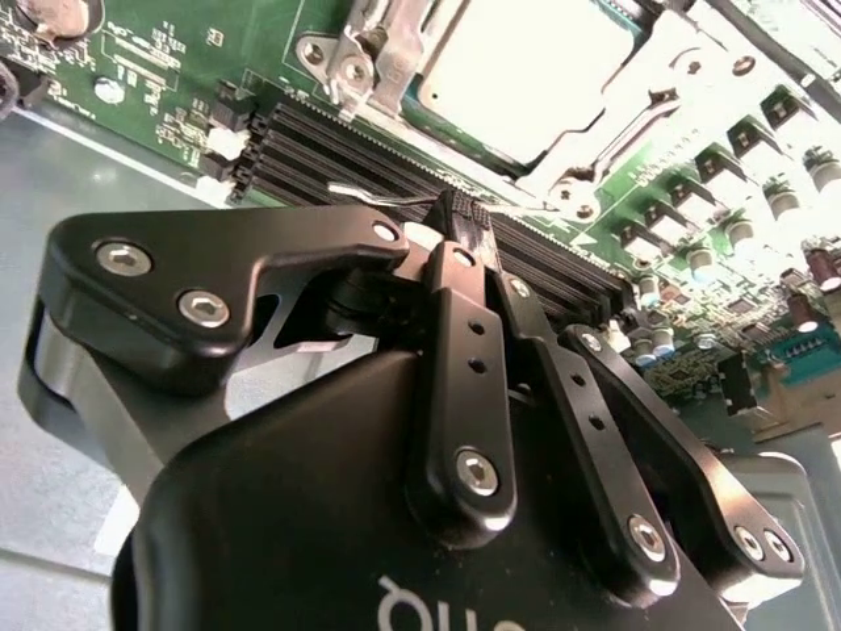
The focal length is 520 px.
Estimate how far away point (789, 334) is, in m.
0.198
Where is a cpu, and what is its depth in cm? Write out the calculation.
Position in the image: (526, 72)
Edge pixels: (458, 23), (599, 110)
Span in pixels = √((599 - 458)² + (110 - 23)²) = 166 px
Real span ≈ 4.3 cm
Depth = focal length · real span / span in pixels = 520 · 4.3 / 166 = 13.5 cm
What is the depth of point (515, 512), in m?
0.075
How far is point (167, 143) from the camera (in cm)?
17.4
